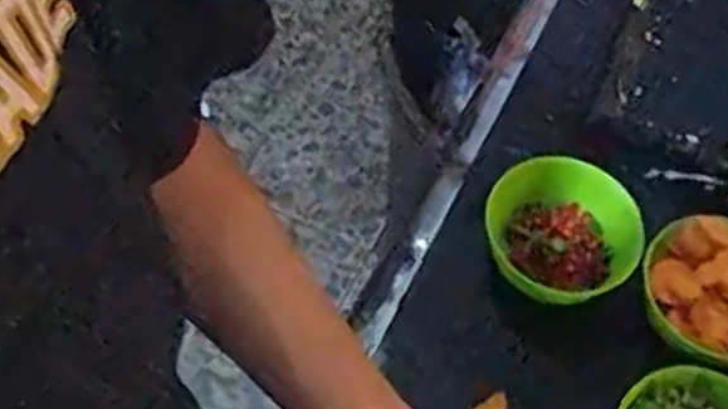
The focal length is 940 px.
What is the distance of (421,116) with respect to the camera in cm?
75.9

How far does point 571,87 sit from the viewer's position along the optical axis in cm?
80.9

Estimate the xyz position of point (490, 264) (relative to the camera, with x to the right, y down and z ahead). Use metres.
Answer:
(0.093, 0.044, 0.681)

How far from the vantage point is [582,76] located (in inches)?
31.81

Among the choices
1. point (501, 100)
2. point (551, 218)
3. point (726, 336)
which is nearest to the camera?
point (726, 336)

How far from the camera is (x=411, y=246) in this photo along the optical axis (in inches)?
27.18

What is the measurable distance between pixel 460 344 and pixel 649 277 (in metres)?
0.141

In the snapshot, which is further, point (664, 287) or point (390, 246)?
point (390, 246)

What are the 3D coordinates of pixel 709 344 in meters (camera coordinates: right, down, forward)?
(0.234, 0.095, 0.611)

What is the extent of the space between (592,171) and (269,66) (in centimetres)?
26.4

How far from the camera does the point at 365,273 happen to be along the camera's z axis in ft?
2.276

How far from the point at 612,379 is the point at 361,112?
0.285 metres

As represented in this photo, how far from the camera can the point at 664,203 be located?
2.440 ft

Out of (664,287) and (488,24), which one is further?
(488,24)

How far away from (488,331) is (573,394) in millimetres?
76

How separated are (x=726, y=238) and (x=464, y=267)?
18.8 cm

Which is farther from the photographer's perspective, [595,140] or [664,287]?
[595,140]

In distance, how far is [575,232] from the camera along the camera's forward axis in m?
0.667

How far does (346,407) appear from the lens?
0.448 metres

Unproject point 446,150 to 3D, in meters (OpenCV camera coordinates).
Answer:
(0.066, -0.043, 0.740)

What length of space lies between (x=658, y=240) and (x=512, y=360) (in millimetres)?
133

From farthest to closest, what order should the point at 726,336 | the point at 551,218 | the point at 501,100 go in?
the point at 501,100 → the point at 551,218 → the point at 726,336

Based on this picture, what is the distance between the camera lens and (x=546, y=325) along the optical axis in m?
0.654
